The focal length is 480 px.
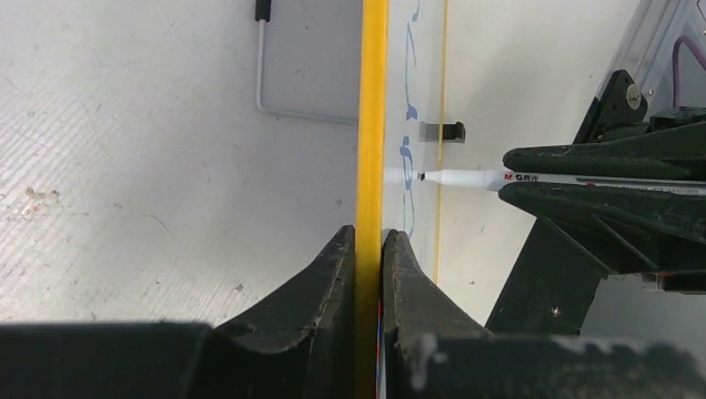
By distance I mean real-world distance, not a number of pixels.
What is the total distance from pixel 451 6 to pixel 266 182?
227 millimetres

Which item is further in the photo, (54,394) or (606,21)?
(606,21)

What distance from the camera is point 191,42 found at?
0.313 metres

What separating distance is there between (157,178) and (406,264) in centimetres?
24.2

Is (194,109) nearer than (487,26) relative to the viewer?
Yes

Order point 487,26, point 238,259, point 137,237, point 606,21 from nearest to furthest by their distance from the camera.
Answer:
point 137,237
point 238,259
point 487,26
point 606,21

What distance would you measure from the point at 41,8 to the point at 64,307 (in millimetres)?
170

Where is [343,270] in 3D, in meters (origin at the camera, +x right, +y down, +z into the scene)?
(-0.002, 0.016, 0.107)

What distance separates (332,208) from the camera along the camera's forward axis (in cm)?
36.7

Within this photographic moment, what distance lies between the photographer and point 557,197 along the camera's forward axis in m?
0.199

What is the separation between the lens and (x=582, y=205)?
19.6cm

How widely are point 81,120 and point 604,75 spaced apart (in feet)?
1.663

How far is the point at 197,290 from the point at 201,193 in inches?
2.52

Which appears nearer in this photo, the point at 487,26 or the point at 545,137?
the point at 487,26

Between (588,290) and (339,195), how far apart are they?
327 mm

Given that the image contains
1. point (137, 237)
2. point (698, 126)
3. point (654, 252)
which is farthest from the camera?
point (137, 237)

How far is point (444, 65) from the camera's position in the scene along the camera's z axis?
0.412m

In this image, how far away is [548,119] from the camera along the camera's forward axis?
0.479 meters

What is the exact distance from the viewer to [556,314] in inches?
19.40

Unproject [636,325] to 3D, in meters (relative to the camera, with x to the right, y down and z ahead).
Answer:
(0.350, 0.156, 0.568)

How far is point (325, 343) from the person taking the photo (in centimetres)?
6.7

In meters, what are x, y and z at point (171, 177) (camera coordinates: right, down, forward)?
(-0.114, -0.014, 0.312)

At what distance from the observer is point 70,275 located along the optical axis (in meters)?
0.290
